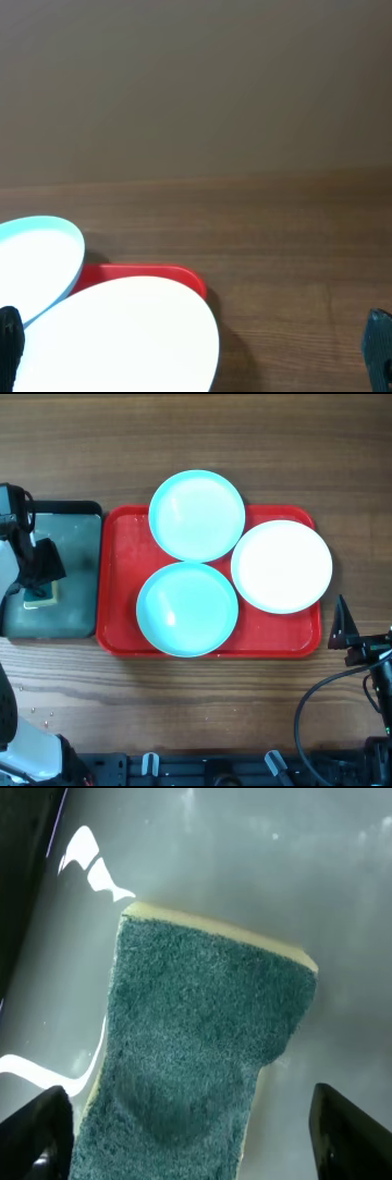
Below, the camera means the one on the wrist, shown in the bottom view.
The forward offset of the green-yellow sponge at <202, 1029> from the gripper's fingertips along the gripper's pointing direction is 1.2 centimeters.
